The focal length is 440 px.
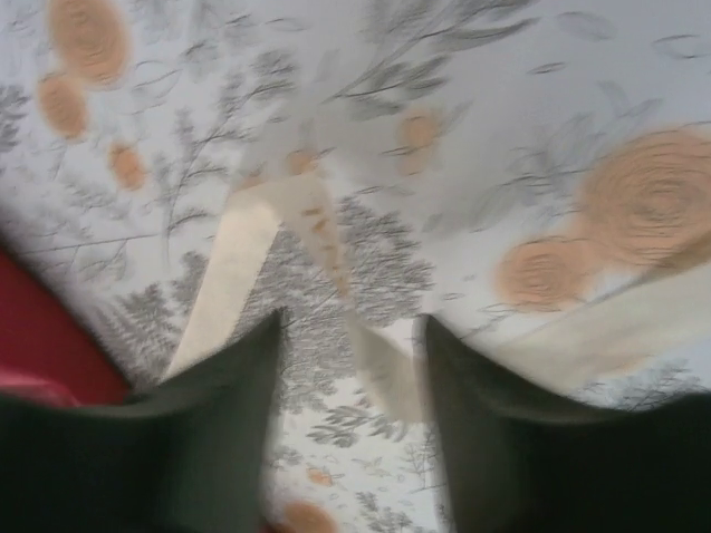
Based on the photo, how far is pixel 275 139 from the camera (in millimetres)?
170

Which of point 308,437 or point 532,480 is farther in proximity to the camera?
point 308,437

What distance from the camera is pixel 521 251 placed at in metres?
0.156

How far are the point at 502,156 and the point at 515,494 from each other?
110mm

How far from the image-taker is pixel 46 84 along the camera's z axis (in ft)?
0.647

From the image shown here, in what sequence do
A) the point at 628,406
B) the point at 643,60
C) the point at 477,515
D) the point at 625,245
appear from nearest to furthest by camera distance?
the point at 477,515 < the point at 643,60 < the point at 625,245 < the point at 628,406

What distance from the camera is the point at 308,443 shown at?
10.12 inches

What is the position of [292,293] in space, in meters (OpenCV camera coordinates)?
(-0.029, 0.013, 0.205)

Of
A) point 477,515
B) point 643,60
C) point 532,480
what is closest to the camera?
point 532,480

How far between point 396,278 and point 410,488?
13.6cm

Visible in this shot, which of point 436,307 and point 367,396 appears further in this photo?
point 367,396

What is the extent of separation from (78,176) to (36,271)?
9.5cm

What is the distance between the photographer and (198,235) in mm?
209

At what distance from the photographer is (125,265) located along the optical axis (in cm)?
23.9

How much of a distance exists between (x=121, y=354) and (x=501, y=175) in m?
0.258

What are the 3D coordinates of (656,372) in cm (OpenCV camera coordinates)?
(11.1, 3.9, 16.0)

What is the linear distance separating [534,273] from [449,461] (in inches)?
3.37

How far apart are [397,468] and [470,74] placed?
20.0cm

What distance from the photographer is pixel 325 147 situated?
0.164 m

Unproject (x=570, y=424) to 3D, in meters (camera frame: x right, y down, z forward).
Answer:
(0.021, 0.016, 0.043)

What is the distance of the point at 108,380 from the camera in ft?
0.935

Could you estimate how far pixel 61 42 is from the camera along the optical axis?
0.602 ft

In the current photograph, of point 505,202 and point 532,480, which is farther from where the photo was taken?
point 505,202
